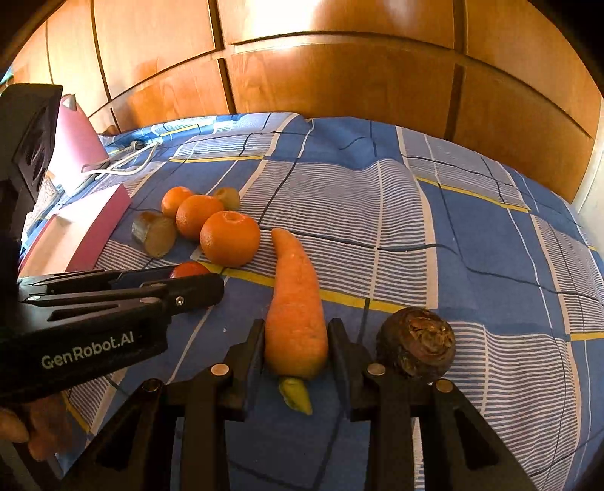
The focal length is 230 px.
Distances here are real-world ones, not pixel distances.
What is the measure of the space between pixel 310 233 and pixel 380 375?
121 millimetres

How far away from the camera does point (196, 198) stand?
163 mm

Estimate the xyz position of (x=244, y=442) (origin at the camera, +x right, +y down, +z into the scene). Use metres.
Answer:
(-0.025, 0.085, 0.085)

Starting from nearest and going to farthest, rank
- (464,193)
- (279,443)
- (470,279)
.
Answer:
1. (279,443)
2. (470,279)
3. (464,193)

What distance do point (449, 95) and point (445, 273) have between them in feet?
1.048

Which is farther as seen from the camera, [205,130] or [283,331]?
[205,130]

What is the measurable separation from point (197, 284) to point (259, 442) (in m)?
0.088

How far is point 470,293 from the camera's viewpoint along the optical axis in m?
0.120

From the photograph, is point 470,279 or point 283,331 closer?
point 283,331

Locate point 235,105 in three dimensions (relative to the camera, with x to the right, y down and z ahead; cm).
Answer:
(-11.4, -29.5, 35.2)

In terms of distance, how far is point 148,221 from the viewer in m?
0.154

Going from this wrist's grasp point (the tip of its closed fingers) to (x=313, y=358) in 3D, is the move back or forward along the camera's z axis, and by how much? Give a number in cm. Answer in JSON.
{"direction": "back", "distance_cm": 3.5}

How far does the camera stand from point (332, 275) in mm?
148

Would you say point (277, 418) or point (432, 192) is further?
point (432, 192)

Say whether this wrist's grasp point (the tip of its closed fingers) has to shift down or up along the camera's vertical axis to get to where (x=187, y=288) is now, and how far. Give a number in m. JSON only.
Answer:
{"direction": "up", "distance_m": 0.024}

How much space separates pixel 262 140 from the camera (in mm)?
264

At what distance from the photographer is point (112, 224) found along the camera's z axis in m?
0.197

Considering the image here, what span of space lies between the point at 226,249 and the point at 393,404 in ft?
0.403

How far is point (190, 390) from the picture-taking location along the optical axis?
0.211 ft

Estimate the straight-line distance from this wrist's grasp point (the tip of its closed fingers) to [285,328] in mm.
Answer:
30

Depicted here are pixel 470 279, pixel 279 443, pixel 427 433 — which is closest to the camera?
pixel 427 433

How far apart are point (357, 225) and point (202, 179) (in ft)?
0.612

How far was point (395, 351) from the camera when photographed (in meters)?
0.095

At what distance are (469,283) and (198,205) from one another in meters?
0.203

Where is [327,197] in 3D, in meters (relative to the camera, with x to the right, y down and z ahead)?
(0.027, -0.058, 0.198)

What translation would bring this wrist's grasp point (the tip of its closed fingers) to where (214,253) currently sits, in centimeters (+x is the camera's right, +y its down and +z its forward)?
(-5.4, -4.3, 1.4)

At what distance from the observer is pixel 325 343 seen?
10.2 cm
